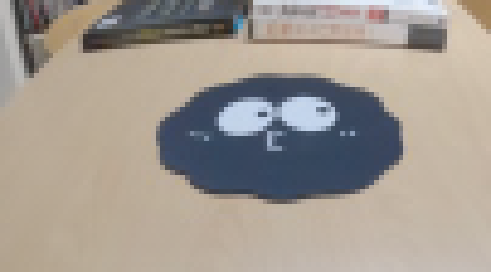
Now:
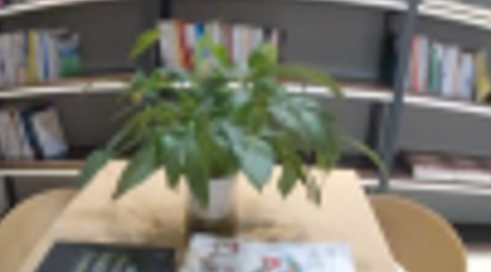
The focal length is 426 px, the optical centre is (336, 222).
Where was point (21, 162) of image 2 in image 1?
hidden
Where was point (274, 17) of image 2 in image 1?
out of view
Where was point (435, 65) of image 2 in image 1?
out of view
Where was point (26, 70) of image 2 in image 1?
out of view
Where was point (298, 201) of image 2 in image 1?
out of view
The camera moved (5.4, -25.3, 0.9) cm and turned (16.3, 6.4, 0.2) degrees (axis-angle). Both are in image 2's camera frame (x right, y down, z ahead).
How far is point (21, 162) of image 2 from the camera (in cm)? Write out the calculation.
In image 1: hidden, so can't triangulate
Depth ≈ 180.1 cm
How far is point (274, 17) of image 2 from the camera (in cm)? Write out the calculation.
In image 1: out of view, so can't triangulate
Depth ≈ 191.0 cm
